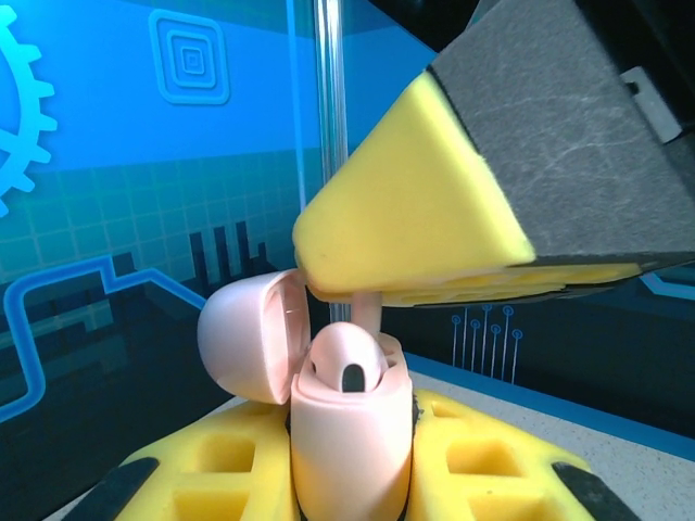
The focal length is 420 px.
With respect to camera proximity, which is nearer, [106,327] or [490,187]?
[490,187]

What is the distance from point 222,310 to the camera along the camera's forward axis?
6.7 centimetres

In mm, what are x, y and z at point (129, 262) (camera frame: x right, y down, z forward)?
(-287, 3, 554)

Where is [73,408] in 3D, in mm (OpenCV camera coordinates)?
(-340, 185, 519)

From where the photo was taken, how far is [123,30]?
510 millimetres

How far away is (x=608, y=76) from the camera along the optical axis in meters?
0.07

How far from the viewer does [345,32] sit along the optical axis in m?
0.76

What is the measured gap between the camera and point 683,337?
1.870 ft

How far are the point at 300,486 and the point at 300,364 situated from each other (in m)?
0.02

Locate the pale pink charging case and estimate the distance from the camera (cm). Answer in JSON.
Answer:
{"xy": [348, 444], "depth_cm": 5.9}

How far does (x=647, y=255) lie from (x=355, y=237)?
4.5 centimetres

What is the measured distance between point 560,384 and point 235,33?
75.7 centimetres

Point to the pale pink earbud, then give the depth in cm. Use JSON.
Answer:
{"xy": [371, 309], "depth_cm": 8.2}

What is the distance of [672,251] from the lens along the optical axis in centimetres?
6.3

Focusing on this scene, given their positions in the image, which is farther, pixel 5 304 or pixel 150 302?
pixel 150 302

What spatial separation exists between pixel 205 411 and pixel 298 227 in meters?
0.69

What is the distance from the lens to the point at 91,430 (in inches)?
21.27

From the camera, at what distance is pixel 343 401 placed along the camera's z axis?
6.0 cm

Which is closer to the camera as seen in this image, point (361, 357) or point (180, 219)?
point (361, 357)
